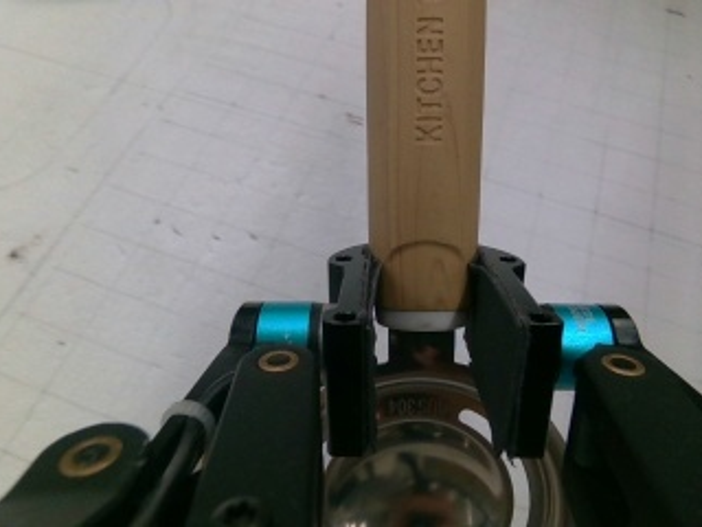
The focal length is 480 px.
What distance separates the surface at (x=310, y=115) from the camera? [cm] Reply in plain English. The estimated depth of the surface at (x=310, y=115) from the camera is 21.8 cm.
Estimate depth: the handle at (x=426, y=141). [cm] Reply in plain English. Looking through the camera, the handle at (x=426, y=141) is about 8.6 cm away.
Estimate depth: the surface at (x=194, y=95). [cm] Reply in plain English. Seen from the camera, the surface at (x=194, y=95) lies at a depth of 22.3 cm.
what's the gap in depth from the surface at (x=273, y=369) to the surface at (x=126, y=365)
[cm] Reply in plain English. In this image, the surface at (x=126, y=365) is behind the surface at (x=273, y=369) by roughly 9.6 cm.
From this vantage point, how far off is the surface at (x=16, y=38)? [cm] Reply in plain English. From the viewpoint of this photo, the surface at (x=16, y=38) is 24.1 cm away.
What's the distance to the surface at (x=663, y=97) from the camera position? [cm] Reply in plain English. The distance from the camera to the surface at (x=663, y=97) is 22.7 cm.
